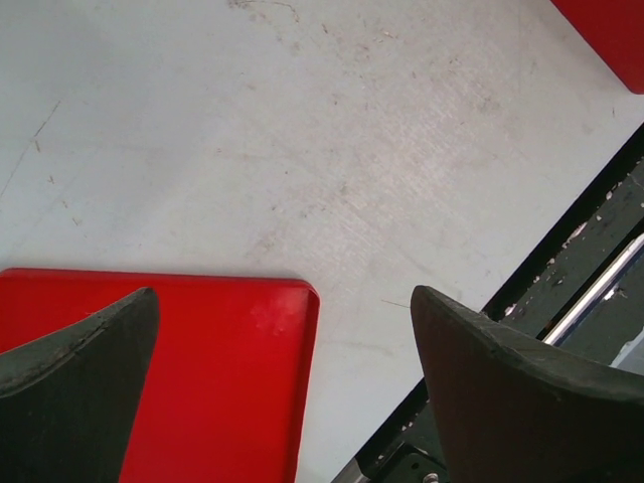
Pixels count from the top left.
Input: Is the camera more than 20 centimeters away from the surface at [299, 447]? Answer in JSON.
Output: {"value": true}
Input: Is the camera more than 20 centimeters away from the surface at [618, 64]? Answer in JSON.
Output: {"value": true}
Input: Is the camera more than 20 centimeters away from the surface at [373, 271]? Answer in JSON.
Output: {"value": true}
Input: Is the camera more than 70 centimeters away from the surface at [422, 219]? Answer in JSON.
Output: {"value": false}
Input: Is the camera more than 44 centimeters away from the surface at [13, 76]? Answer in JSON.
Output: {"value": false}
